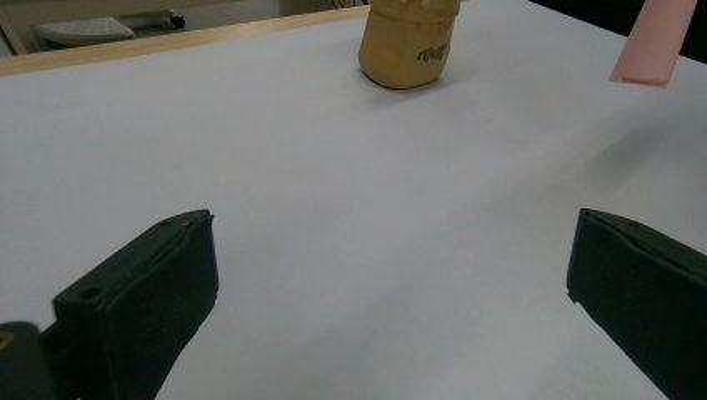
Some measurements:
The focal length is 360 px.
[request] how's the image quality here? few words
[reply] Slightly soft and grainy, dim lighting
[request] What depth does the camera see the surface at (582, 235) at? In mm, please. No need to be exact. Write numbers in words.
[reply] eighty-four millimetres
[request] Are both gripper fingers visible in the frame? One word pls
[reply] Yes
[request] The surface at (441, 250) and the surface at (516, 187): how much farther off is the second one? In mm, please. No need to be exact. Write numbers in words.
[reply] forty-five millimetres
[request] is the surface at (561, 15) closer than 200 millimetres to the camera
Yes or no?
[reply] no
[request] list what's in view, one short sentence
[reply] A white tabletop with a tan cup-like container, part of a pink object, two dark gripper fingers, and some furniture in the background.
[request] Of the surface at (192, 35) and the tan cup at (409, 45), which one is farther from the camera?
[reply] the surface at (192, 35)
